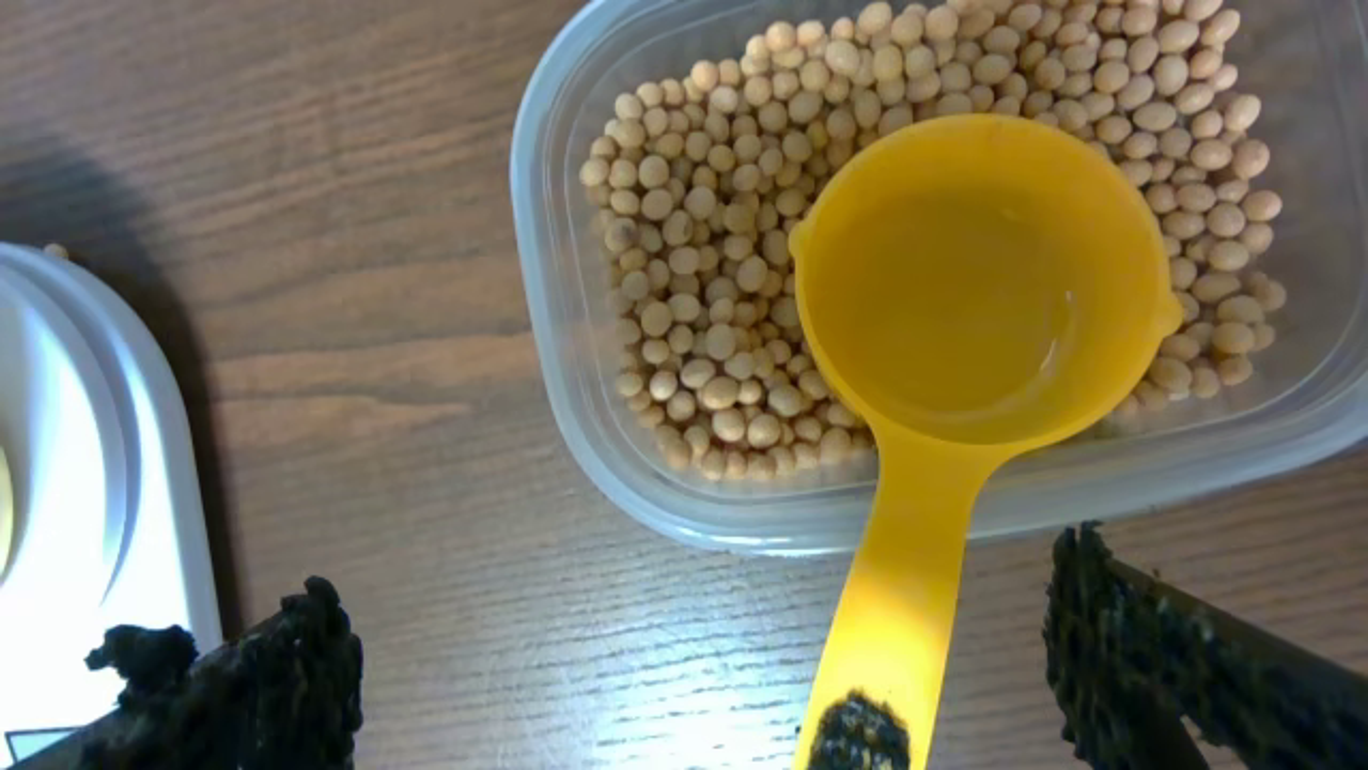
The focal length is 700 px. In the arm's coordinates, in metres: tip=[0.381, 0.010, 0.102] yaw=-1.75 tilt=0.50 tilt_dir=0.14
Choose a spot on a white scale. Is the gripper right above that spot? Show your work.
White scale: pixel (107, 567)
Going straight down, the gripper lands at: (716, 562)
Error right in the image ≈ -0.192 m
Error up in the image ≈ -0.019 m
Image right, in the arm's axes = (cos(yaw), sin(yaw)) = (cos(-1.75), sin(-1.75)) = (-0.178, -0.984)
Image up, in the arm's axes = (-sin(yaw), cos(yaw)) = (0.984, -0.178)
Move = error right × image right + error up × image up = -0.192 × (-0.178, -0.984) + (-0.019) × (0.984, -0.178) = (0.015, 0.192) m
Target = tip + move = (0.381, 0.010) + (0.015, 0.192) = (0.396, 0.202) m
Distance to move = √(0.015² + 0.192²) = 0.193 m
Lined up (within 0.02 m)? 0.193 ≥ 0.02, so no
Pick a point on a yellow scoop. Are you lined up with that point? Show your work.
Yellow scoop: pixel (990, 311)
Going straight down, the gripper lands at: (716, 562)
Error right in the image ≈ 0.056 m
Error up in the image ≈ 0.052 m
Image right, in the arm's axes = (cos(yaw), sin(yaw)) = (cos(-1.75), sin(-1.75)) = (-0.178, -0.984)
Image up, in the arm's axes = (-sin(yaw), cos(yaw)) = (0.984, -0.178)
Move = error right × image right + error up × image up = 0.056 × (-0.178, -0.984) + 0.052 × (0.984, -0.178) = (0.041, -0.064) m
Target = tip + move = (0.381, 0.010) + (0.041, -0.064) = (0.422, -0.054) m
Distance to move = √(0.041² + (-0.064)²) = 0.076 m
Lined up (within 0.02 m)? 0.076 ≥ 0.02, so no
